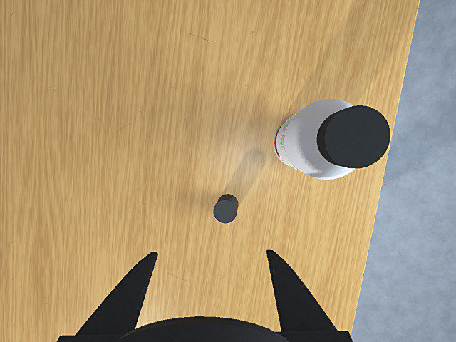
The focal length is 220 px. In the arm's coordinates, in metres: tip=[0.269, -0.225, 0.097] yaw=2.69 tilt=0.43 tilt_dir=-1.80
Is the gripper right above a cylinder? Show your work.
Cylinder: pixel (226, 208)
Going straight down, the gripper lands at: (226, 210)
Error right in the image ~ 0.000 m
Error up in the image ~ 0.003 m
Image right, in the arm's axes = (cos(yaw), sin(yaw)) = (cos(2.69), sin(2.69)) = (-0.900, 0.436)
Image up, in the arm's axes = (-sin(yaw), cos(yaw)) = (-0.436, -0.900)
Move = error right * image right + error up * image up = 0.000 * (-0.900, 0.436) + 0.003 * (-0.436, -0.900) = (-0.001, -0.003) m
New position = tip + move = (0.269, -0.225) + (-0.001, -0.003) = (0.268, -0.228) m
Length of the move = sqrt((-0.001)**2 + (-0.003)**2) = 0.003 m
Lined up (within 0.02 m)? 0.003 < 0.02, so yes
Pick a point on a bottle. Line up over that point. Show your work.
Bottle: pixel (334, 139)
Going straight down, the gripper lands at: (226, 210)
Error right in the image ~ 0.064 m
Error up in the image ~ 0.068 m
Image right, in the arm's axes = (cos(yaw), sin(yaw)) = (cos(2.69), sin(2.69)) = (-0.900, 0.436)
Image up, in the arm's axes = (-sin(yaw), cos(yaw)) = (-0.436, -0.900)
Move = error right * image right + error up * image up = 0.064 * (-0.900, 0.436) + 0.068 * (-0.436, -0.900) = (-0.087, -0.033) m
New position = tip + move = (0.269, -0.225) + (-0.087, -0.033) = (0.182, -0.258) m
Length of the move = sqrt((-0.087)**2 + (-0.033)**2) = 0.093 m
Lined up already (within 0.02 m)? 0.093 >= 0.02, so no
